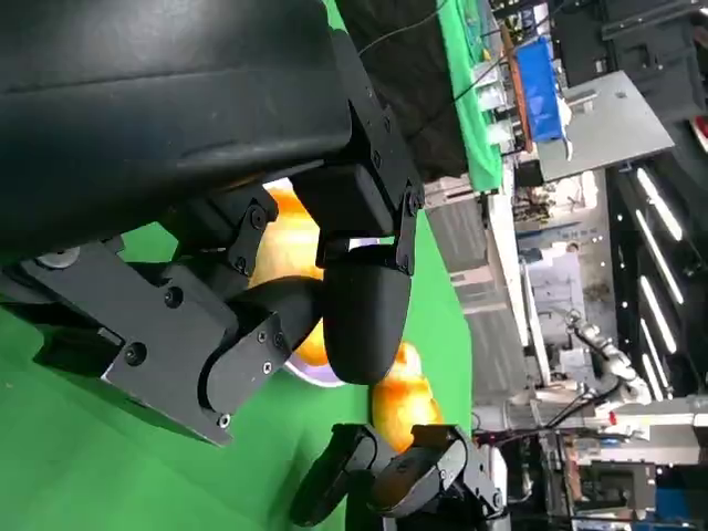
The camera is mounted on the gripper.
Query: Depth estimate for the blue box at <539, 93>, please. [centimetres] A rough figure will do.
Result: About 107 cm.
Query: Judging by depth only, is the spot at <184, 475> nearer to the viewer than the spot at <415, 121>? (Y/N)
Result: Y.
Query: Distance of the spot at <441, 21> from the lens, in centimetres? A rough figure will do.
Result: About 89 cm.
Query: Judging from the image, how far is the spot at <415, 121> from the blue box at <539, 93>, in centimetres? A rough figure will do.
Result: About 32 cm.
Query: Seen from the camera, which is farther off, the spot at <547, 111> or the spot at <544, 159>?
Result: The spot at <544, 159>.
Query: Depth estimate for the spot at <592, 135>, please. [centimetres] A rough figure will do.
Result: About 140 cm.
